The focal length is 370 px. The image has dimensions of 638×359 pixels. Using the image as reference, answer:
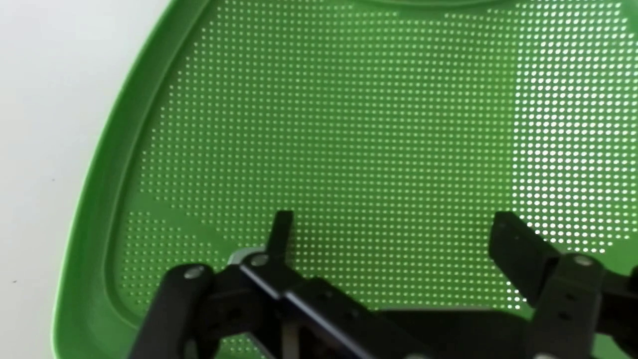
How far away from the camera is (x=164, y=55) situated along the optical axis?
18.4 cm

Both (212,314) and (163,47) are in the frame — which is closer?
(212,314)

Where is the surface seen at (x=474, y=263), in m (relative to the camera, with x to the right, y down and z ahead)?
(0.074, 0.040, 0.178)

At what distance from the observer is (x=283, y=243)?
5.18 inches

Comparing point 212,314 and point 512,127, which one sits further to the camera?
point 512,127

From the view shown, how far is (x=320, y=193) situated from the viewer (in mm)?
182

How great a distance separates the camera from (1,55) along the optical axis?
201 millimetres

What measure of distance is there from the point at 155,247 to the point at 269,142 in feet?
0.250

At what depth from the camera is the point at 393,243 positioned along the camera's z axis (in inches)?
7.08

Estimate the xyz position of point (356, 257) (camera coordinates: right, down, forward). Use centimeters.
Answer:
(1.7, 3.8, 18.0)

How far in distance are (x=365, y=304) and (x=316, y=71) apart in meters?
0.119

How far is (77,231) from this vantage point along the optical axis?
0.567 ft

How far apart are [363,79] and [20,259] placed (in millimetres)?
208

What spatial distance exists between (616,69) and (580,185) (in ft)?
0.199

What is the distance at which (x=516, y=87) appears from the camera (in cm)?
18.3

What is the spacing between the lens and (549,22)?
0.184 meters

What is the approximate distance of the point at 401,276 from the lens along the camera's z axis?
0.178m

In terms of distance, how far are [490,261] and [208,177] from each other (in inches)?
5.70

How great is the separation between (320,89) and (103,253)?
134 mm

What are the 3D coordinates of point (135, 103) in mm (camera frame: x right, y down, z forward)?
(-93, -39, 183)
